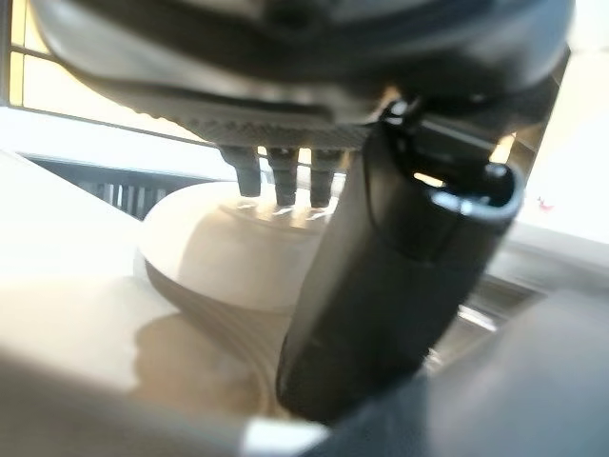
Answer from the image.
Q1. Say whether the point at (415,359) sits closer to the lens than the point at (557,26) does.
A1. No.

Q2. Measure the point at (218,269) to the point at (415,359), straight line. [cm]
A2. 7.8

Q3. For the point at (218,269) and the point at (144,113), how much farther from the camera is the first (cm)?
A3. 4.9

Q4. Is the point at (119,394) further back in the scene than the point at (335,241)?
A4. Yes.

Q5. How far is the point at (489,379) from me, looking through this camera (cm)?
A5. 6.3

